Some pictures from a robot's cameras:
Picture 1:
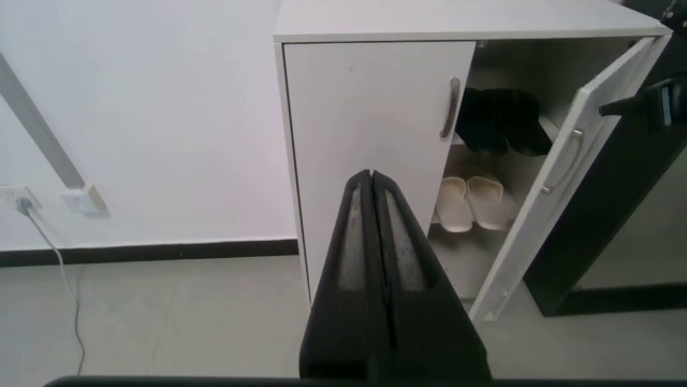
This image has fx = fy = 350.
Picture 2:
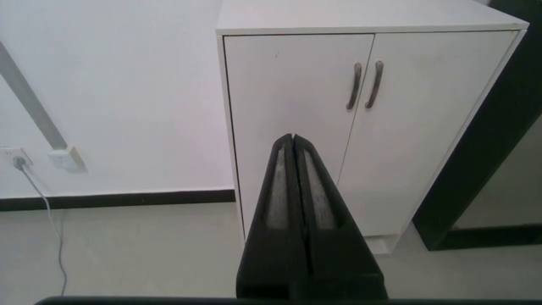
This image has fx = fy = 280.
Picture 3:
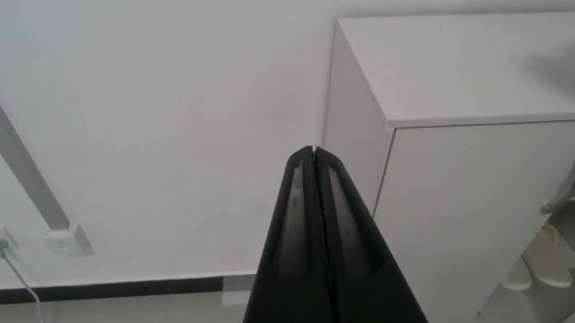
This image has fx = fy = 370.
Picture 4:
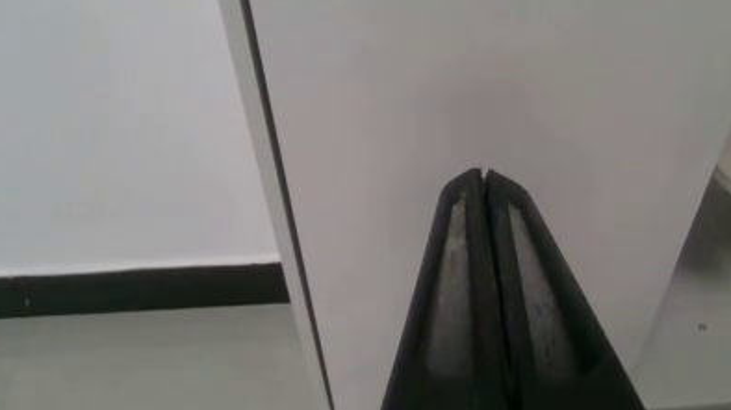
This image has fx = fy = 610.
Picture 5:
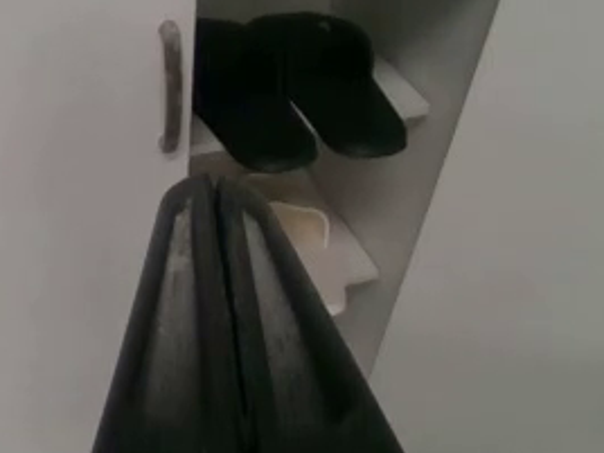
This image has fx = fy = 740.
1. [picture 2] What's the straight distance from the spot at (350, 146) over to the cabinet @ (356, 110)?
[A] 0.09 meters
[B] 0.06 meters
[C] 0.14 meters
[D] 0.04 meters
A
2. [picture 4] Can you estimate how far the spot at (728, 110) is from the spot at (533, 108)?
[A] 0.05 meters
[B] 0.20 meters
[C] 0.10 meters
C
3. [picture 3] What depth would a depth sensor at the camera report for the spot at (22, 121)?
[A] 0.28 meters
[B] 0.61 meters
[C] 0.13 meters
B
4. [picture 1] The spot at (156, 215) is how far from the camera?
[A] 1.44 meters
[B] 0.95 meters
B
